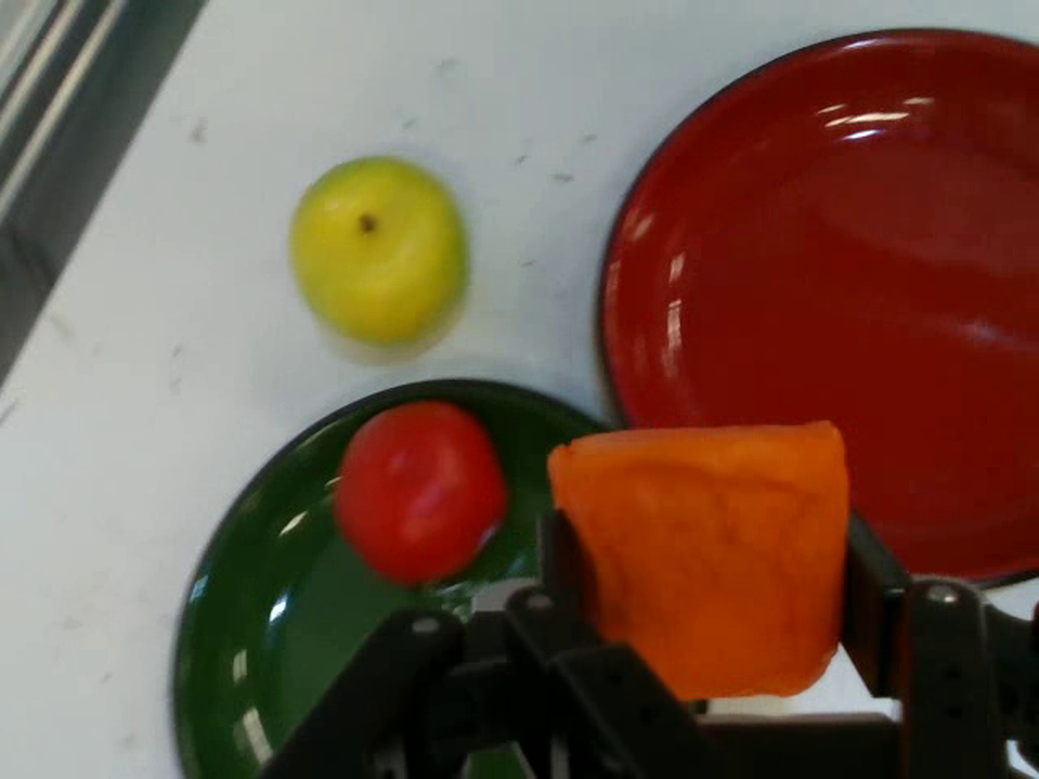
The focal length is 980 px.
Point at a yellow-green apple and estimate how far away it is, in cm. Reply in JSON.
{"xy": [377, 247], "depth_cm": 41.9}
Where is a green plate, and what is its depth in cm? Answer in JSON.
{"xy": [262, 651], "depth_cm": 42.9}
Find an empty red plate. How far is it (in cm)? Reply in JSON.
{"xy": [844, 278], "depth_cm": 43.3}
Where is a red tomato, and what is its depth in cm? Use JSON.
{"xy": [421, 490], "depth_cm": 38.3}
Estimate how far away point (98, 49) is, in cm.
59.9
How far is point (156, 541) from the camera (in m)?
0.470
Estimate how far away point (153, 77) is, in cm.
59.3
